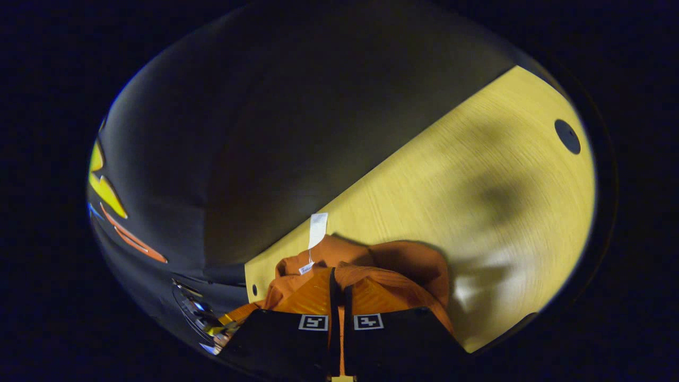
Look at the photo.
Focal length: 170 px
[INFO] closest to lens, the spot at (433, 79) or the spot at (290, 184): spot at (433, 79)
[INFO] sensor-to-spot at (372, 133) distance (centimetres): 17.2
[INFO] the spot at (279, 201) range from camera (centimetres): 22.5
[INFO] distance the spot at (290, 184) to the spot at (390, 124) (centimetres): 14.0
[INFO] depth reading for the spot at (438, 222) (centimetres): 16.4
